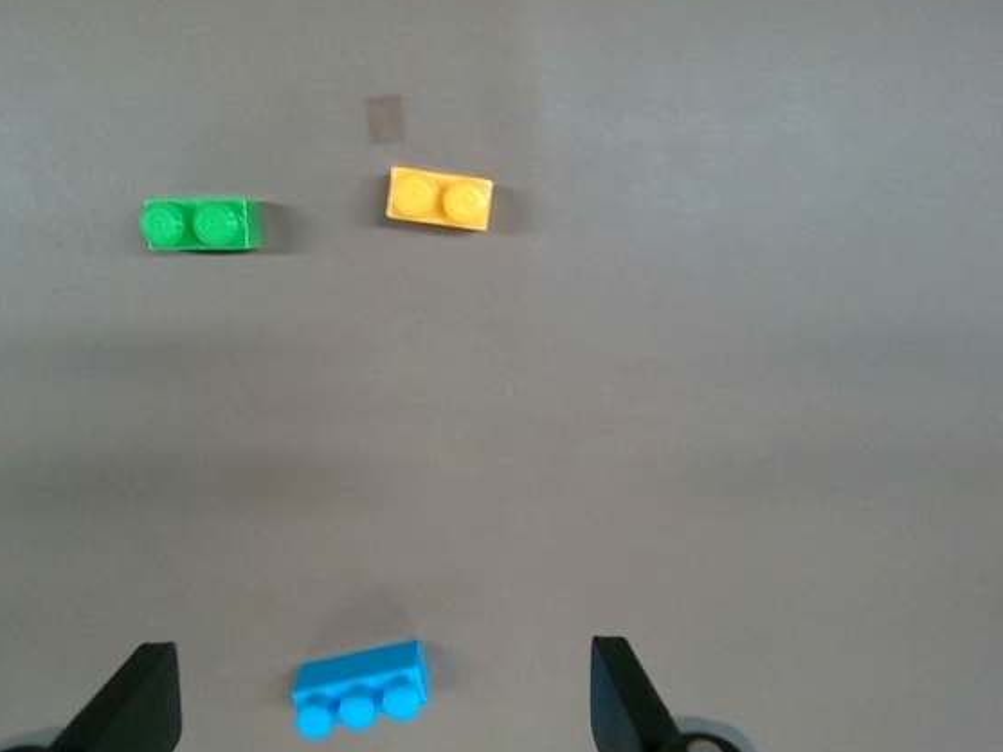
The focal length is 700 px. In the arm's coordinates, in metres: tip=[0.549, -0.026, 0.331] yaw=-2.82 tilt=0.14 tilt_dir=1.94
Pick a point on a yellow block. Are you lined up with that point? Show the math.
Yellow block: pixel (424, 196)
Spot straight below the gripper: (414, 370)
Offset right in the picture ≈ 0.009 m
Offset up in the picture ≈ 0.117 m
Picture right, in the arm's axes = (cos(yaw), sin(yaw)) = (cos(-2.82), sin(-2.82)) = (-0.949, -0.316)
Picture up, in the arm's axes = (-sin(yaw), cos(yaw)) = (0.316, -0.949)
Move = offset right · picture right + offset up · picture up = 0.009 · (-0.949, -0.316) + 0.117 · (0.316, -0.949) = (0.028, -0.114) m
New position = tip + move = (0.549, -0.026) + (0.028, -0.114) = (0.577, -0.140) m
Length of the move = √(0.028² + (-0.114)²) = 0.117 m
Lined up (within 0.02 m)? 0.117 ≥ 0.02, so no
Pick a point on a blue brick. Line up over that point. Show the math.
Blue brick: pixel (352, 688)
Spot straight below the gripper: (414, 370)
Offset right in the picture ≈ -0.049 m
Offset up in the picture ≈ -0.226 m
Picture right, in the arm's axes = (cos(yaw), sin(yaw)) = (cos(-2.82), sin(-2.82)) = (-0.949, -0.316)
Picture up, in the arm's axes = (-sin(yaw), cos(yaw)) = (0.316, -0.949)
Move = offset right · picture right + offset up · picture up = -0.049 · (-0.949, -0.316) + (-0.226) · (0.316, -0.949) = (-0.025, 0.230) m
New position = tip + move = (0.549, -0.026) + (-0.025, 0.230) = (0.524, 0.204) m
Length of the move = √((-0.025)² + 0.230²) = 0.231 m
Lined up before the move (within 0.02 m)? 0.231 ≥ 0.02, so no
